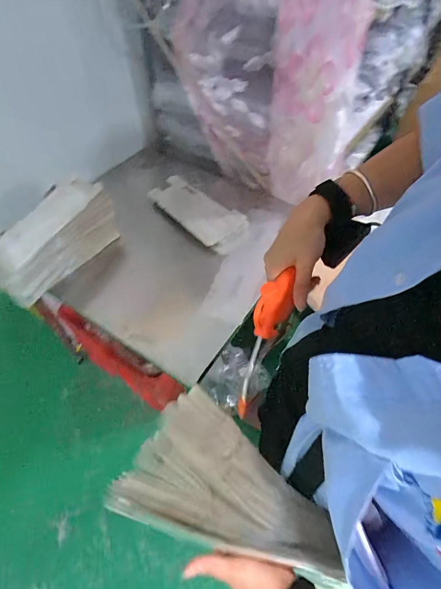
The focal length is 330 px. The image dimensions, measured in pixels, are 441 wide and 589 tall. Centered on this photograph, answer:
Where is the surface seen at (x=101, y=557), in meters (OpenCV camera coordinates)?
(-0.380, 0.836, 1.063)

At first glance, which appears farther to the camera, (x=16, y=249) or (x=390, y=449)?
(x=16, y=249)

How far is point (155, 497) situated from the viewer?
0.37m

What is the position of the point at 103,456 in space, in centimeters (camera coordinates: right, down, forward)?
(-43.8, 60.7, 125.4)

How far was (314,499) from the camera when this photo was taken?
39.5 cm

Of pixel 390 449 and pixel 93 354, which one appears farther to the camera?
pixel 93 354

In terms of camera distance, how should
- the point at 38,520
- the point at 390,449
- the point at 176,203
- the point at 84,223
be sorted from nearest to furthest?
the point at 390,449 < the point at 84,223 < the point at 176,203 < the point at 38,520

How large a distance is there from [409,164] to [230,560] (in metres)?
0.51

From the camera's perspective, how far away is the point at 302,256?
391mm

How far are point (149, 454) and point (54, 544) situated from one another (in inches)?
38.81

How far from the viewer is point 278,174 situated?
97.9cm

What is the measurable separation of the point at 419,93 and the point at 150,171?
6.881ft

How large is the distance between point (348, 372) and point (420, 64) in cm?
251.2

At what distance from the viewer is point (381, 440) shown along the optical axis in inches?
7.72

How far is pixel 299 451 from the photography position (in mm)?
385

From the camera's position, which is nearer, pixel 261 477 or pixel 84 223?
pixel 261 477

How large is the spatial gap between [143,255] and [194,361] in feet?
1.36

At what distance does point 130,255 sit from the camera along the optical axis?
3.348 ft

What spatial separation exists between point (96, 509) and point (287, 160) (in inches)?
50.66

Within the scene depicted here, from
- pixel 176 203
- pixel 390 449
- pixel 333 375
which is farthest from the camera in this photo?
pixel 176 203

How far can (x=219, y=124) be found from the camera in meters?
1.01

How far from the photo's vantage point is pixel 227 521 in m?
0.36

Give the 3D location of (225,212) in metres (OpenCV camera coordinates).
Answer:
(0.014, -0.230, 0.938)
